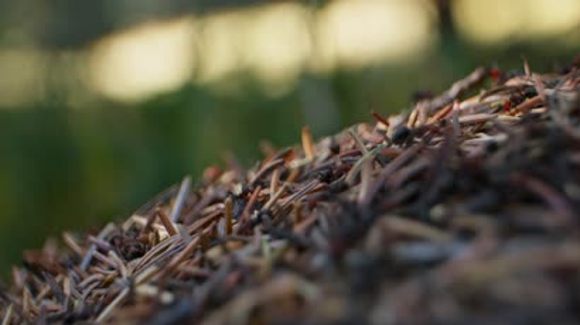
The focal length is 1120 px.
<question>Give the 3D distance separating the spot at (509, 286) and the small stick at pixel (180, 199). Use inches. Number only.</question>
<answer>5.0</answer>
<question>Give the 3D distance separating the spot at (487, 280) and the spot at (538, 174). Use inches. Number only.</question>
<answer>1.2</answer>
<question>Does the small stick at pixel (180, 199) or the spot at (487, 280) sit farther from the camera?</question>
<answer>small stick at pixel (180, 199)</answer>
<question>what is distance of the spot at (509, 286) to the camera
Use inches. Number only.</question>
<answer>8.2</answer>
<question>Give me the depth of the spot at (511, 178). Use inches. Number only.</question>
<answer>9.0</answer>
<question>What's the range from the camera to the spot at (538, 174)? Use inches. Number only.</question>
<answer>9.0</answer>
